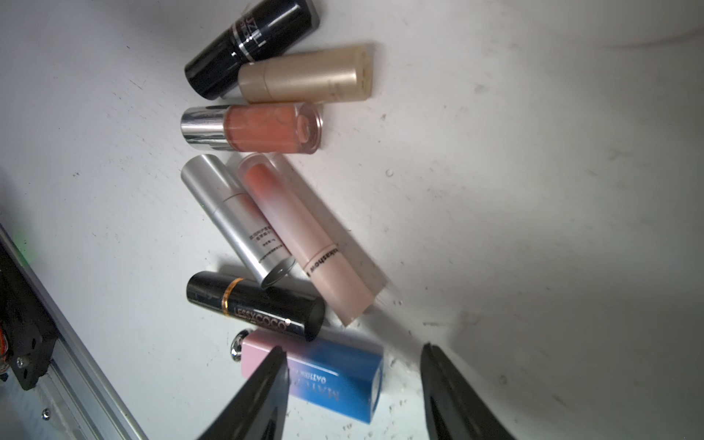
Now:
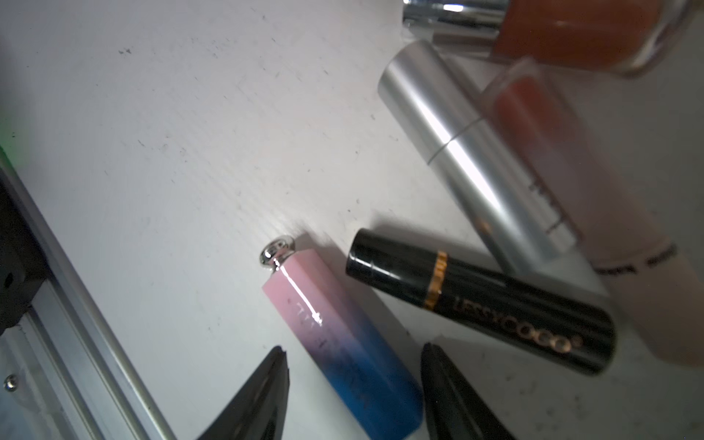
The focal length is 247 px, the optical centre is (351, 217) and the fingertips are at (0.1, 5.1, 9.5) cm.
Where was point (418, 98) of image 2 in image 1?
[198, 188]
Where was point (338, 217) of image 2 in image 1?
[201, 264]
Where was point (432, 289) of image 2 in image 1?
[223, 304]
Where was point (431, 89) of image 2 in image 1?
[204, 181]
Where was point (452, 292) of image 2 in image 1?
[231, 305]
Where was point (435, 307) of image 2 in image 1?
[228, 313]
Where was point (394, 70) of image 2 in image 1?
[185, 172]
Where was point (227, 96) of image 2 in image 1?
[133, 195]
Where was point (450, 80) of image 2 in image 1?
[218, 173]
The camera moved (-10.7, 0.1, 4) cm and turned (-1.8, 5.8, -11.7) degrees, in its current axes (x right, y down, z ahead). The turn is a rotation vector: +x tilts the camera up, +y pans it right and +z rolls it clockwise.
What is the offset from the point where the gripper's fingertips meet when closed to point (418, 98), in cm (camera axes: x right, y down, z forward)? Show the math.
Match in image 1: (198, 188)
Lens distortion: small
With the camera's turn undone = (198, 188) rotated by (1.8, -5.8, 11.7) degrees = (171, 142)
Shift in x = 171 - 418 = -247 px
Pixels from centre = 171 - 351 = -180 px
Depth = (focal length × move right - pixels from centre × move ahead) / shift = (247 × (-10.7) - (-180) × 4) / (-247) = (-2642.9 - (-720)) / (-247) = -1922.9 / (-247) = 7.8 cm
Right of the camera ≈ 2.1 cm
Down from the camera ≈ -3.5 cm
Offset = (right, down, depth) - fingertips = (2.1, -3.5, 7.8) - (0.1, 5.1, 9.5) = (2.0, -8.6, -1.7) cm
If I closed now, would that point be between the fingertips? no
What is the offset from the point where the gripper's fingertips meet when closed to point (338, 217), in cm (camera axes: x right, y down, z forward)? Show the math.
Match in image 1: (201, 264)
Lens distortion: small
With the camera's turn undone = (201, 264) rotated by (1.8, -5.8, 11.7) degrees = (159, 223)
Shift in x = 159 - 338 = -179 px
Pixels from centre = 159 - 351 = -192 px
Depth = (focal length × move right - pixels from centre × move ahead) / shift = (247 × (-10.7) - (-192) × 4) / (-179) = (-2642.9 - (-768)) / (-179) = -1874.9 / (-179) = 10.5 cm
Right of the camera = (x - centre x) × depth / focal length = (338 - 351) × 10.5 / 247 = -0.6 cm
Down from the camera = (y - centre y) × depth / focal length = (217 - 217) × 10.5 / 247 = 0.0 cm
Offset = (right, down, depth) - fingertips = (-0.6, 0.0, 10.5) - (0.1, 5.1, 9.5) = (-0.7, -5.1, 1.0) cm
If I closed now, would that point be between the fingertips? no
